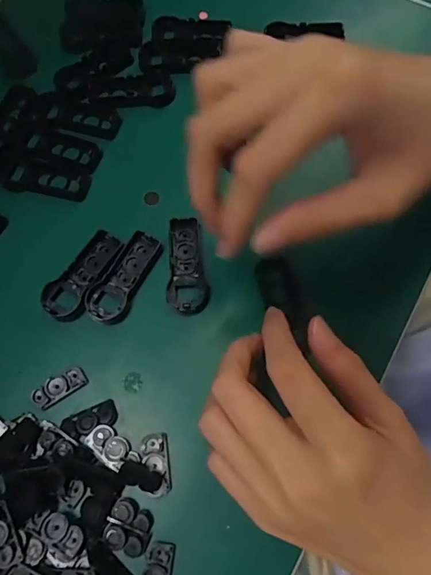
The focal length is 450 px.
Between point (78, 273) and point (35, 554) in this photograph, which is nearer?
point (35, 554)

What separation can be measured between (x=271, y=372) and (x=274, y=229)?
56mm

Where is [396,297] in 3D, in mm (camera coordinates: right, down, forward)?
(99, 6, 249)

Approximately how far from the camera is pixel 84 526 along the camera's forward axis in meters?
0.21

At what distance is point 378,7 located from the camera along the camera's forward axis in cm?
33.1

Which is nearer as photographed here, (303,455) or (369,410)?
(303,455)

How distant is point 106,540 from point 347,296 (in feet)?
0.56

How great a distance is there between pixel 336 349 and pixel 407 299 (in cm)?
8.6

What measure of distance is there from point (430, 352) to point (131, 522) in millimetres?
297

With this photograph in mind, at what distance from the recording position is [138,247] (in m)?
0.26

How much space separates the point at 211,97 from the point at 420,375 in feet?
1.02

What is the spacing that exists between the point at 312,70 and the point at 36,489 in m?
0.21

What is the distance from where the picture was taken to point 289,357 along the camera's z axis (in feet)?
0.58

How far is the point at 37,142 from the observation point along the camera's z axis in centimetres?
28.3

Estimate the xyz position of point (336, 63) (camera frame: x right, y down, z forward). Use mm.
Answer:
(39, -71, 144)

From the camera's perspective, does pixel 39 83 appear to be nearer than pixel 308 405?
No

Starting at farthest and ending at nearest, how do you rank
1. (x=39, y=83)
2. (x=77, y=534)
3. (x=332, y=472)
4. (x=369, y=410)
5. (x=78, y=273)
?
(x=39, y=83) > (x=78, y=273) > (x=77, y=534) > (x=369, y=410) > (x=332, y=472)

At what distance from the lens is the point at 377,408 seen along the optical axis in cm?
18.4

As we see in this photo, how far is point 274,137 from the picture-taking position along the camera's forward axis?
155mm

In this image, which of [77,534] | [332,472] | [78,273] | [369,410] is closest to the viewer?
[332,472]

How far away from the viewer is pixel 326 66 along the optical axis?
0.15 m

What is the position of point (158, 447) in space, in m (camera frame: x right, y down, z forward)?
(-0.028, 0.080, 0.225)

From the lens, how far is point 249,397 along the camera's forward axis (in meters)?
0.18
